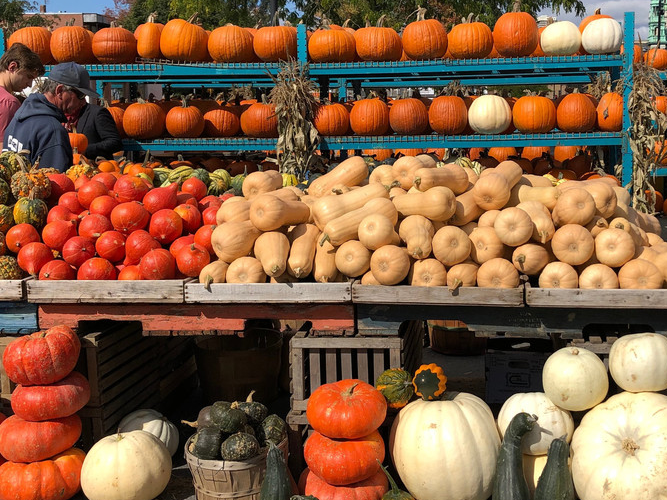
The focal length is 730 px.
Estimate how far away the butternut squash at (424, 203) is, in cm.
385.9
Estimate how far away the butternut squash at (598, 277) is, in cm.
372.9
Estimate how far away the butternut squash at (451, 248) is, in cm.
377.7
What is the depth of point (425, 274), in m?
3.748
